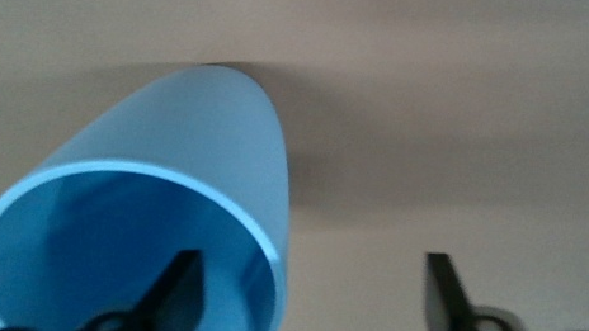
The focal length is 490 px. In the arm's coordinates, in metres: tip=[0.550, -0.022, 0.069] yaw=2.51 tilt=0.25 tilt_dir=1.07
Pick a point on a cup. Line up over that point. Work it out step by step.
Cup: at (182, 169)
Where the gripper would land: (319, 164)
Offset right in the image ≈ -0.030 m
Offset up in the image ≈ 0.056 m
Image right, in the arm's axes = (cos(yaw), sin(yaw)) = (cos(2.51), sin(2.51)) = (-0.807, 0.590)
Image up, in the arm's axes = (-sin(yaw), cos(yaw)) = (-0.590, -0.807)
Move = offset right * image right + offset up * image up = -0.030 * (-0.807, 0.590) + 0.056 * (-0.590, -0.807) = (-0.009, -0.063) m
Goal = tip + move = (0.550, -0.022) + (-0.009, -0.063) = (0.541, -0.085) m
Distance to move = sqrt((-0.009)^2 + (-0.063)^2) = 0.064 m
Lined up before the move (within 0.02 m)? 0.064 >= 0.02, so no
